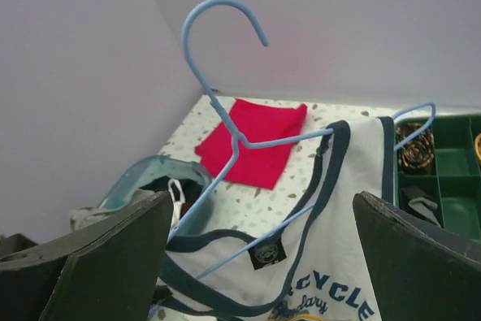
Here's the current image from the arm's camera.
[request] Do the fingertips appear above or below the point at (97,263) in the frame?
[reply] The fingertips appear above the point at (97,263) in the frame.
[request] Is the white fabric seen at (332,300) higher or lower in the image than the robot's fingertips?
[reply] The white fabric seen at (332,300) is lower in the image.
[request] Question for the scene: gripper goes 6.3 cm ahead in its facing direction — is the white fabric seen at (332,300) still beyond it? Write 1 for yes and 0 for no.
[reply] 0
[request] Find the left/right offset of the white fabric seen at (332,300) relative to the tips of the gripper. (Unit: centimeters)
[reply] Around 8 cm right.
